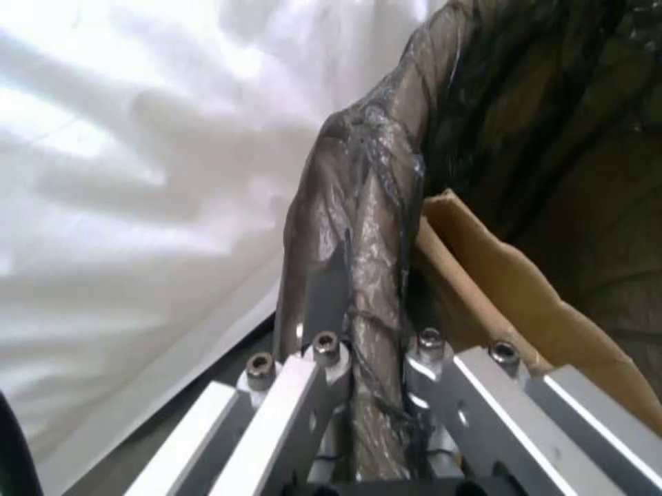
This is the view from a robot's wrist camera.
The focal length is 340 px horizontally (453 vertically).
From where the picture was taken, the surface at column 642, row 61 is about 6.5 in away.
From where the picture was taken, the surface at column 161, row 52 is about 8.6 in away.
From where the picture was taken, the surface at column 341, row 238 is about 5.1 in away.
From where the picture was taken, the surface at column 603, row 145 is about 7.7 in away.
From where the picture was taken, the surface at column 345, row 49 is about 10.9 in away.
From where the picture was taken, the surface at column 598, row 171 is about 8.0 in away.
